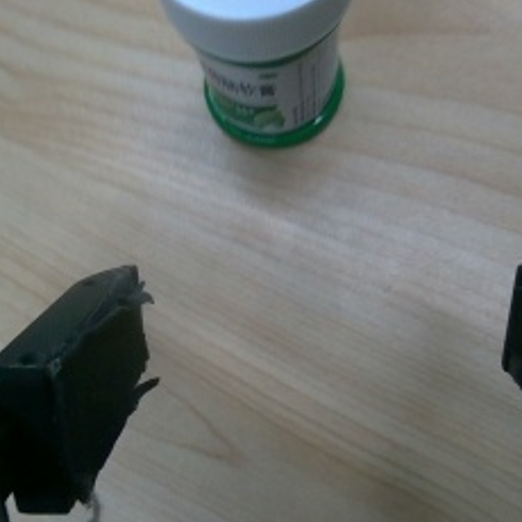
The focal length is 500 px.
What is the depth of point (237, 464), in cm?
12.3
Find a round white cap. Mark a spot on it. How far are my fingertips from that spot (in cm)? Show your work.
Where the fingertips would meet: at (324, 296), depth: about 11.2 cm
Round white cap: at (243, 28), depth: about 8.8 cm
Forward = object depth - fingertip depth = 8.8 - 11.2 = -2.4 cm
Right of the fingertips: about -1.6 cm
Down from the fingertips: about -4.9 cm
Straight-line distance = sqrt(forward^2 + right^2 + down^2) = sqrt((-2.4)^2 + (-1.6)^2 + (-4.9)^2) = 5.7 cm
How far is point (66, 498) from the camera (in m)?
0.068
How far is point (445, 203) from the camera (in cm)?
13.2
